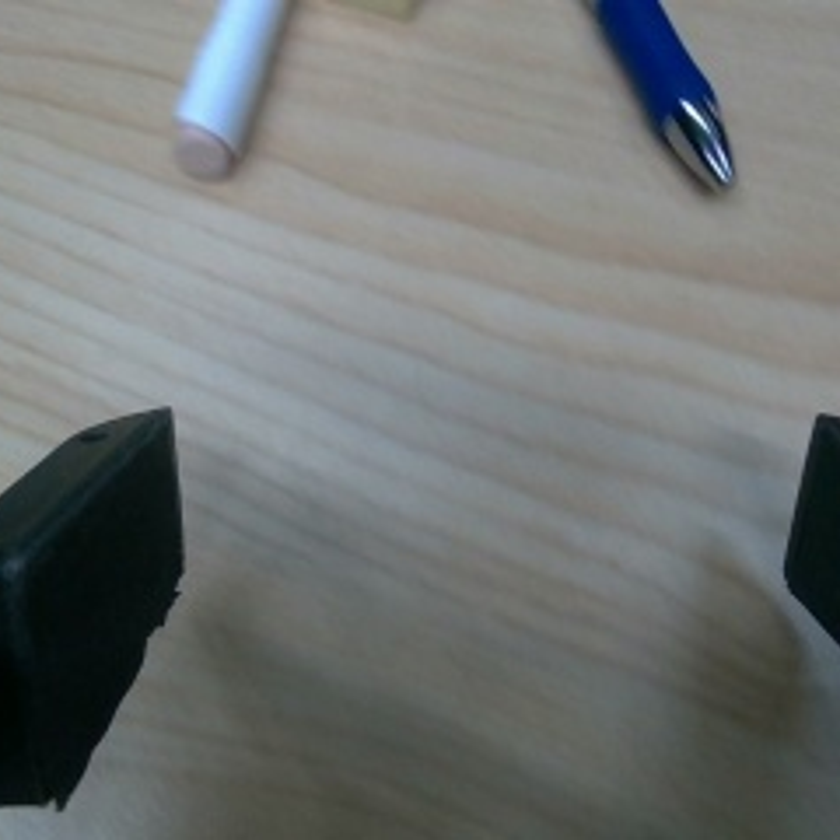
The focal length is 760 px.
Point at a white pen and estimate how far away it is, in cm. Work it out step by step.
Location: (232, 64)
Edges: (192, 72), (259, 94)
Span in the image = √((259 - 192)² + (94 - 72)²) = 71 px
True span ≈ 1.3 cm
Distance = focal length · true span / span in the image = 760 · 1.3 / 71 = 13.9 cm
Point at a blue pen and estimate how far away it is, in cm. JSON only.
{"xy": [673, 92], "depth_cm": 14.0}
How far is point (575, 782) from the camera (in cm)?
9.7
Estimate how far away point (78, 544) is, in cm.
6.9
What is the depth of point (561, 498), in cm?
11.3
